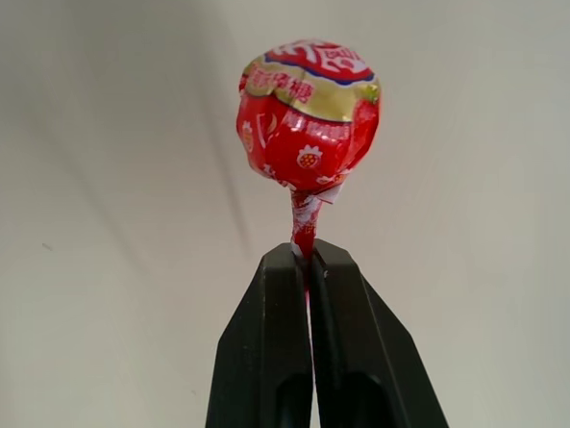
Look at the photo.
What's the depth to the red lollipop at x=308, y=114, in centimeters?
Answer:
7.1 centimeters.
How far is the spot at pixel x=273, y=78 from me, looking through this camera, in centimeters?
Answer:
7.4 centimeters.
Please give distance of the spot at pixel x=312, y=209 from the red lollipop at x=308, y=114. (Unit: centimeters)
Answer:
2.2 centimeters.
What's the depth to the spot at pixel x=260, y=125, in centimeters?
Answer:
7.5 centimeters.
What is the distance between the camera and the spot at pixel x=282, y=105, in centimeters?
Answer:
7.2 centimeters.
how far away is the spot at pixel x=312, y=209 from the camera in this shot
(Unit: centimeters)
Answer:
8.4 centimeters.
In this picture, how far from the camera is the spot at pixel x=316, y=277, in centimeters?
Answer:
8.2 centimeters.
